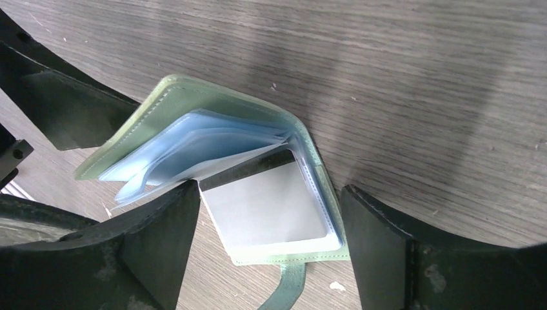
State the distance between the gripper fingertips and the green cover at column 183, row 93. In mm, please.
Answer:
70 mm.
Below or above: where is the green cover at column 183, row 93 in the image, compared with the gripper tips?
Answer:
Above.
